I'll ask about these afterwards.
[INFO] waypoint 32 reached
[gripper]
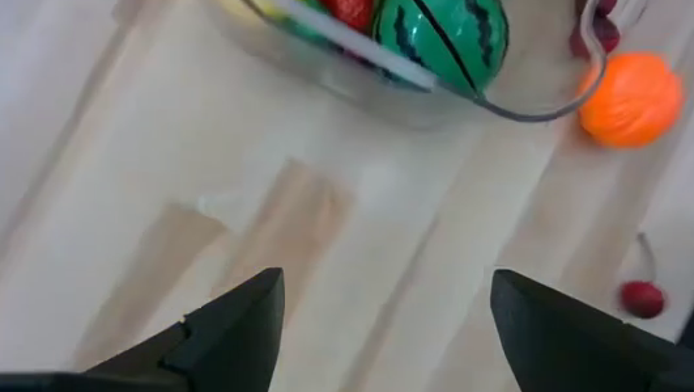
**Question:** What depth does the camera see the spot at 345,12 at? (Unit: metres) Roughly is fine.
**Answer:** It's roughly 0.20 m from the lens.

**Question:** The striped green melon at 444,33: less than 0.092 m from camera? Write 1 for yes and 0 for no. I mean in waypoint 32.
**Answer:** 0

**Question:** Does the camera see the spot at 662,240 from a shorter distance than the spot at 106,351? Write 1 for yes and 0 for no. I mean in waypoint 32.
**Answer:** 0

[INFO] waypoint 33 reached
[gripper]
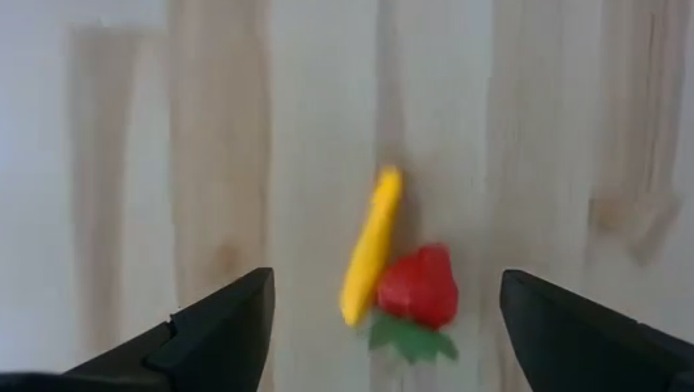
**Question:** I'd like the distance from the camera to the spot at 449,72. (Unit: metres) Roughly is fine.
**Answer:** I'd say 0.18 m.

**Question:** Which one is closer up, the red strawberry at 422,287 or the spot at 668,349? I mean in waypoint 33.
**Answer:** It looks like the spot at 668,349 is nearer.

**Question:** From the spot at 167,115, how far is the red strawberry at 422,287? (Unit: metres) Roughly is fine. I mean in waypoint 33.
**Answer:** My estimate is 0.13 m.

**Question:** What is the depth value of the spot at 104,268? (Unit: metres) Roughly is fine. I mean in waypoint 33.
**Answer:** Depth: 0.19 m.

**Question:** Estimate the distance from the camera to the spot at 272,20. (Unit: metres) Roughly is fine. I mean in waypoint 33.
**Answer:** It's about 0.18 m away.

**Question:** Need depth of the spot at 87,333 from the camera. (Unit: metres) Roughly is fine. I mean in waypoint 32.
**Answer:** Depth: 0.21 m.

